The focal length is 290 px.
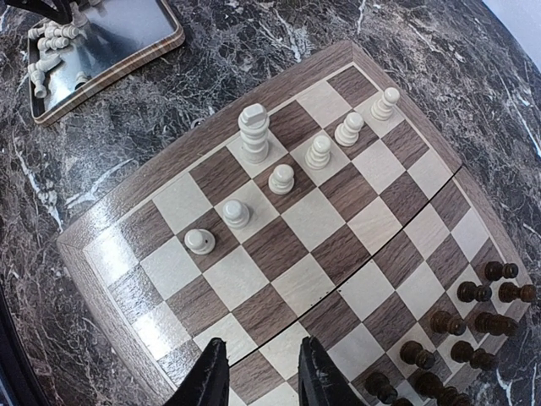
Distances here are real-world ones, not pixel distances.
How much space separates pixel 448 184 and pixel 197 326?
203mm

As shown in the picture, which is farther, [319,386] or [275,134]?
[275,134]

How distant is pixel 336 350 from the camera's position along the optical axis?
0.539 ft

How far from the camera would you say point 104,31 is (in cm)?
24.5

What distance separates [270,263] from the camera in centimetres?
17.6

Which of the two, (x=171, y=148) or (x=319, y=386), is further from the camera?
(x=171, y=148)

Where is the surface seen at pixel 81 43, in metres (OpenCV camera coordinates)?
(-0.199, -0.175, 0.242)

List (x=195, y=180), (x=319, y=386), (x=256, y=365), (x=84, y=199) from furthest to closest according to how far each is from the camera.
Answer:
1. (x=84, y=199)
2. (x=195, y=180)
3. (x=256, y=365)
4. (x=319, y=386)

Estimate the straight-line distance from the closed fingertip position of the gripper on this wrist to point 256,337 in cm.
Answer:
7.8

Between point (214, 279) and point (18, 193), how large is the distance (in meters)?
0.21

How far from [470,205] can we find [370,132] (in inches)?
3.88

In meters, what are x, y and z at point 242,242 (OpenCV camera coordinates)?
(-0.013, 0.024, 0.178)

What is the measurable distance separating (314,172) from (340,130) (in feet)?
0.11

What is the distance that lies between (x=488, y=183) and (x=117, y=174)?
329 millimetres

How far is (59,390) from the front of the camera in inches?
6.80

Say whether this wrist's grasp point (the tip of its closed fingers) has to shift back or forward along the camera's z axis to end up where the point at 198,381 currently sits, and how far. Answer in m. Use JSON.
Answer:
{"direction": "back", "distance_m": 0.028}

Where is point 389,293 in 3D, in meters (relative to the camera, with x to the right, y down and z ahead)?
(0.083, 0.059, 0.172)

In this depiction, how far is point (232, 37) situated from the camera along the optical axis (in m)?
0.24

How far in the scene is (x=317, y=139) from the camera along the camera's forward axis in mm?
164

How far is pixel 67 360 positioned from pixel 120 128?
0.20 meters

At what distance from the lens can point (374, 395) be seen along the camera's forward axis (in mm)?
149

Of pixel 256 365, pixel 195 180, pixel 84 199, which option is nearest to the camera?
pixel 256 365

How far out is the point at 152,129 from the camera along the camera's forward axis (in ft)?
0.72

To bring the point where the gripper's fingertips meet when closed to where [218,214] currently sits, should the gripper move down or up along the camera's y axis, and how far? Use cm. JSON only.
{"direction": "up", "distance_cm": 4.5}

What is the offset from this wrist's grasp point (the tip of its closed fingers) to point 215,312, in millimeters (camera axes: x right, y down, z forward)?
(-29, 15, 75)

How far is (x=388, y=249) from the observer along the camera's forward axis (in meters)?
0.18

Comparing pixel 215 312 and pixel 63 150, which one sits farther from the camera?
pixel 63 150
